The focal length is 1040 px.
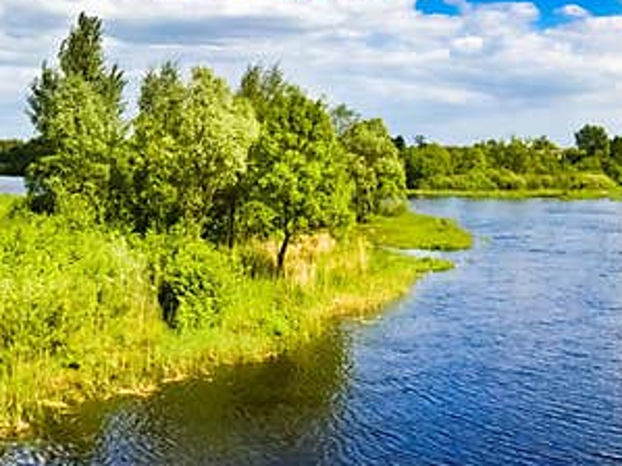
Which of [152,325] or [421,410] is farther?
[152,325]

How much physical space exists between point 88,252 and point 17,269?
507cm

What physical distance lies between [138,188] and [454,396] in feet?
85.4

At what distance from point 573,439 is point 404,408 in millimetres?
5957

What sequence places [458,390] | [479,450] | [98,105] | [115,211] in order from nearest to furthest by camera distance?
[479,450], [458,390], [115,211], [98,105]

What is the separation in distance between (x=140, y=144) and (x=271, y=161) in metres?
7.95

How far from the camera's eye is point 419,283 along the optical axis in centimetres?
6743

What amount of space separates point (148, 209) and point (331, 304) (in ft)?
37.0

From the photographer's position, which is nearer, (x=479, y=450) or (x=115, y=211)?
(x=479, y=450)

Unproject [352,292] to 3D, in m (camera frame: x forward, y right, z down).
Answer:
(59.37, 2.34, 3.35)

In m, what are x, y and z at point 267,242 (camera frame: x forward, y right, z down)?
(63.85, -2.68, 0.57)

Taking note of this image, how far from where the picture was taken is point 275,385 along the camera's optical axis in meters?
38.0

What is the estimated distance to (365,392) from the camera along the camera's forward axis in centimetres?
3779

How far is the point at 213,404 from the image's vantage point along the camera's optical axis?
35.0 metres

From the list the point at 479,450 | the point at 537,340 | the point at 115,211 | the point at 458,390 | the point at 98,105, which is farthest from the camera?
the point at 98,105

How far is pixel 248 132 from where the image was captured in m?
56.1

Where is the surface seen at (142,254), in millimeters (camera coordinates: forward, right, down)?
(45043, -7284, 942)

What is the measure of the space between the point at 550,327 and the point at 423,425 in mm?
19737

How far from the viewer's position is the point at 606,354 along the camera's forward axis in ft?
149

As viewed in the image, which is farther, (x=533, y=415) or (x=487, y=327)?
(x=487, y=327)

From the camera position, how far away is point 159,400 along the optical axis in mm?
35019

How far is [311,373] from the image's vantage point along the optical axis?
1586 inches

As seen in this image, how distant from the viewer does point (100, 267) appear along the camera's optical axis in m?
41.5
